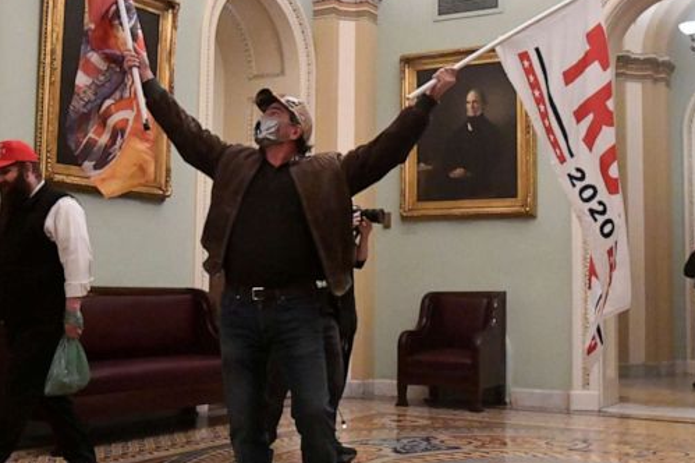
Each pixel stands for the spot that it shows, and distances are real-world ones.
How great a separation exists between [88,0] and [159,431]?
3981 millimetres

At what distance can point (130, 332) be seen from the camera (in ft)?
23.8

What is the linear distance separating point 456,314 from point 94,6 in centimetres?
611

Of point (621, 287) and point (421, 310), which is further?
point (421, 310)

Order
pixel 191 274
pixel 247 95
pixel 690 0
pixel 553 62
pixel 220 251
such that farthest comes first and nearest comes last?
pixel 690 0, pixel 247 95, pixel 191 274, pixel 553 62, pixel 220 251

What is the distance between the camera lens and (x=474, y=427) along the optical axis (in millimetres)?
7676

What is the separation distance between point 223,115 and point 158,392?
4328 millimetres

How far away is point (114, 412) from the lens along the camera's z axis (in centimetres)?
644

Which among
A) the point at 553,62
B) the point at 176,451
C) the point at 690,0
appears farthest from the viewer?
the point at 690,0

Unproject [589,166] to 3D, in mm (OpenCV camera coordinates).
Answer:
(1058, -285, 4565)

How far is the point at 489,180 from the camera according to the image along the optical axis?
31.2ft

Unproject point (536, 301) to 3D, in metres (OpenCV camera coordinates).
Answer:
(1.67, 0.62, 9.27)

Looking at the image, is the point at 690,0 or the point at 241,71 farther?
the point at 690,0

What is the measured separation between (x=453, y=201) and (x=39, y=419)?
15.9 ft

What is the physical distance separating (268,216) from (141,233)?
4.39m

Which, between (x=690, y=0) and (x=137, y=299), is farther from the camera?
(x=690, y=0)

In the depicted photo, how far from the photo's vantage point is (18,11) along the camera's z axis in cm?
690

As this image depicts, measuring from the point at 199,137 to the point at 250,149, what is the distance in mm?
222

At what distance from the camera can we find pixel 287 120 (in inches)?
151

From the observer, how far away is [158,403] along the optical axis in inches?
268

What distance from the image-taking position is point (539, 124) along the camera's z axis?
15.0 ft

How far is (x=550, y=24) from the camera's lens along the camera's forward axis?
14.5 feet

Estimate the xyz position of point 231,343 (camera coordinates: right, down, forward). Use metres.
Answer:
(-0.43, 0.41, 3.81)
